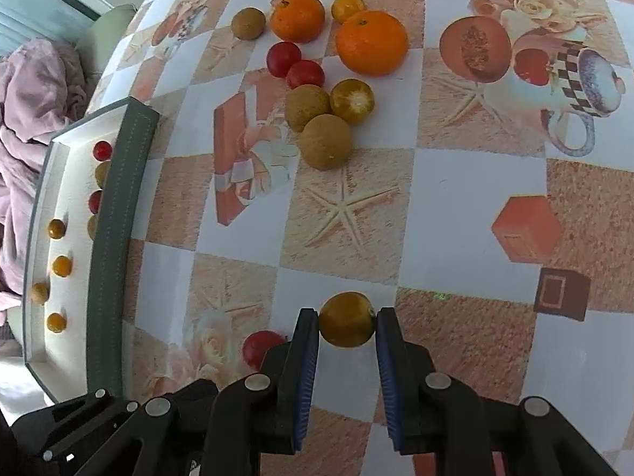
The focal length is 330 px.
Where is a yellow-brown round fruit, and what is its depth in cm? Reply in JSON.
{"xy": [347, 326], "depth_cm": 11.7}
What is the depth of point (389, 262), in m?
0.148
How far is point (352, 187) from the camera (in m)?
0.162
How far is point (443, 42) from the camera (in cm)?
15.8
